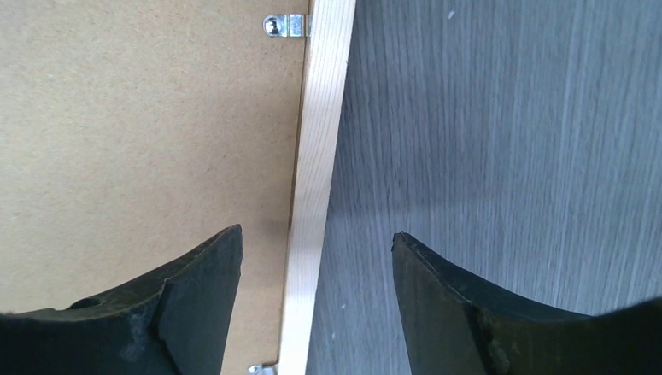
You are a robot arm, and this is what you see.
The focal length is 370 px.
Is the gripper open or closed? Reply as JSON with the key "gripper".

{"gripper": "open"}

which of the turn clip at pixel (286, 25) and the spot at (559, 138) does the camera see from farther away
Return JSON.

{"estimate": "spot at (559, 138)"}

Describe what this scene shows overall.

A flat brown panel edged by a pale wooden strip lies on a grey surface with a streaky, wood-like grain. Small shiny metal clips are fixed along the edge of the panel. Two dark gripper fingers reach in from the lower left and lower right.

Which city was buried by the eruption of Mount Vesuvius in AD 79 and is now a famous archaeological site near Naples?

The city was Pompeii.

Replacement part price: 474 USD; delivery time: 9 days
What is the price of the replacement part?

474 USD

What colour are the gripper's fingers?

Black

